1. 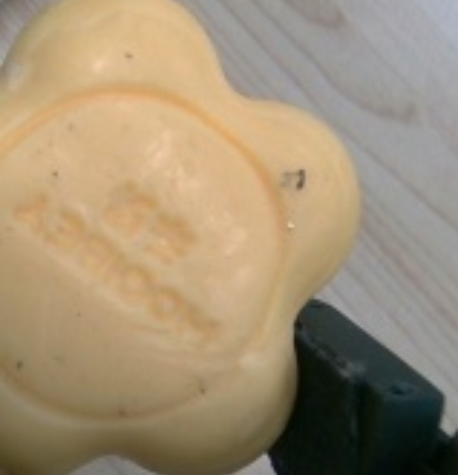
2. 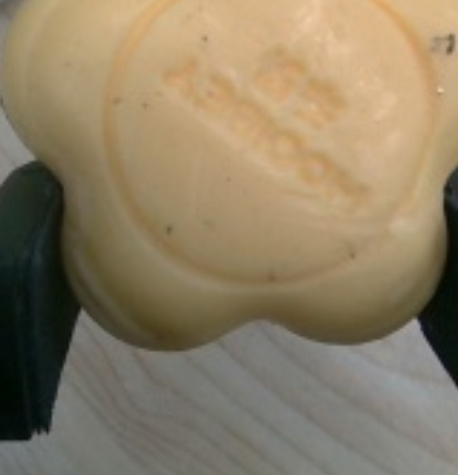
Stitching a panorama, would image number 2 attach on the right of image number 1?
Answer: No.
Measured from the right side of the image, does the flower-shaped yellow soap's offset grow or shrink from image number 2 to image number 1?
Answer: Grow.
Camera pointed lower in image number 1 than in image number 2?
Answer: No.
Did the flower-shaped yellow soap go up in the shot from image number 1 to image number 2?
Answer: Yes.
